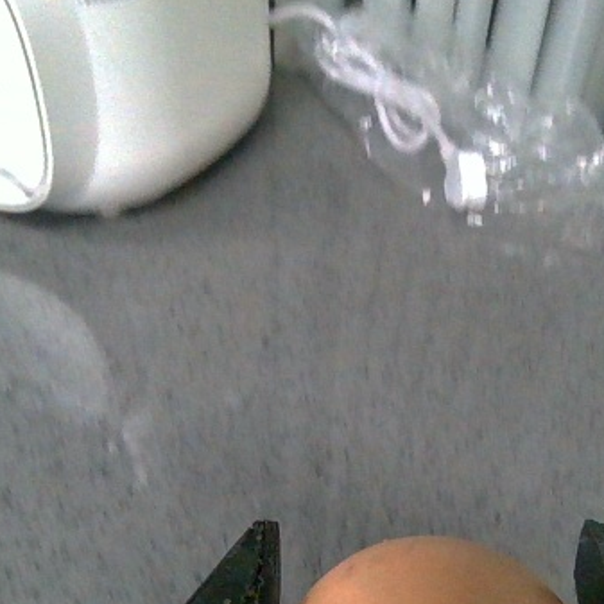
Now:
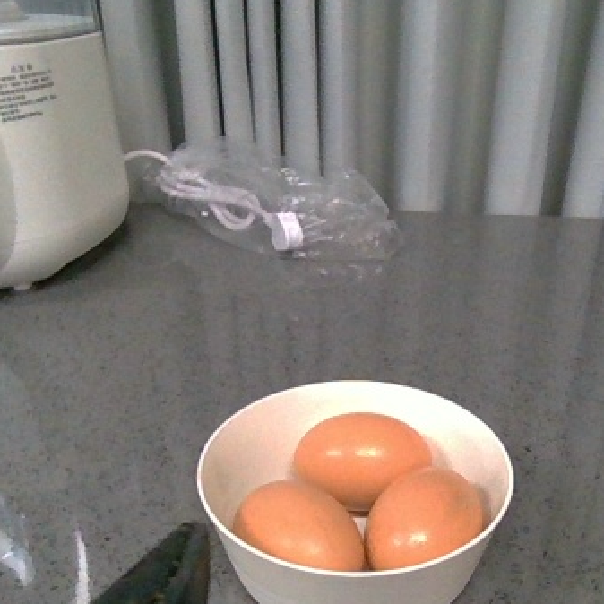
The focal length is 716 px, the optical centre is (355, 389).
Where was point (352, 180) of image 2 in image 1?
[574, 117]
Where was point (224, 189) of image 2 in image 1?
[399, 84]
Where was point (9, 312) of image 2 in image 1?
[89, 250]
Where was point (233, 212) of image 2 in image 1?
[404, 120]
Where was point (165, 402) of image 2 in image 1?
[233, 487]
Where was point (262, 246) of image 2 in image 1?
[429, 190]
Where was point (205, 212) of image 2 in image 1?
[367, 118]
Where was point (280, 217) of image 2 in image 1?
[461, 159]
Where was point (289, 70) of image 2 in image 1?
out of view
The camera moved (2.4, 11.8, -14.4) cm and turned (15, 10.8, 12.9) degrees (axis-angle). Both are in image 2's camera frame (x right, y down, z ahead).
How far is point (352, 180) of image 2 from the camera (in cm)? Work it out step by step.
In image 1: (574, 117)
Lens distortion: small
With the camera's turn undone = (574, 117) rotated by (-15, -10.8, -12.9) degrees = (385, 297)
Parallax in y = 297 − 180 = 117 px
Pixels from centre = 297 − 389 = -92 px
Depth = (focal length × move down − pixels from centre × move ahead) / parallax = (716 × 11.8 − (-92) × (-14.4)) / 117 = (8448.8 − 1324.8) / 117 = 7124 / 117 = 60.9 cm
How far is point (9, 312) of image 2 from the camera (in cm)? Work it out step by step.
In image 1: (89, 250)
Lens distortion: small
With the camera's turn undone = (89, 250) rotated by (-15, -10.8, -12.9) degrees = (-81, 519)
Parallax in y = 519 − 312 = 207 px
Pixels from centre = 519 − 389 = 130 px
Depth = (focal length × move down − pixels from centre × move ahead) / parallax = (716 × 11.8 − 130 × (-14.4)) / 207 = (8448.8 − (-1872)) / 207 = 10320.8 / 207 = 49.9 cm
